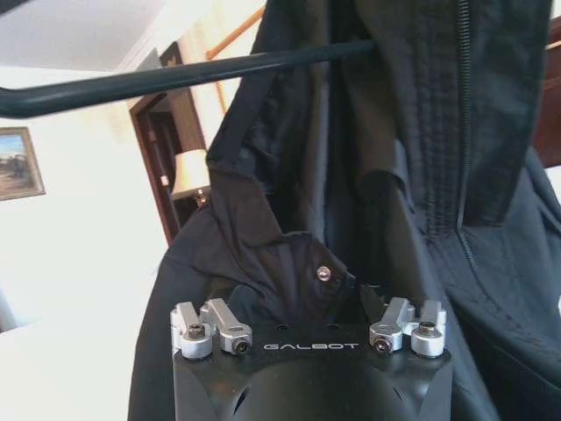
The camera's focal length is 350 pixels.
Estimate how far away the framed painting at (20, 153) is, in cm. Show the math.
Physical size: about 62.2 cm
Edges: (19, 127), (22, 196)
Size in the image = sqrt((22 - 19)^2 + (196 - 127)^2) = 69 px
Distance from the camera = focal length * physical size / size in the image = 350 * 62.2 / 69 = 315.5 cm
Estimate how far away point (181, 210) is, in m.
3.80
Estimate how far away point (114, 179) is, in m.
3.56
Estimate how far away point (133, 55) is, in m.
3.31
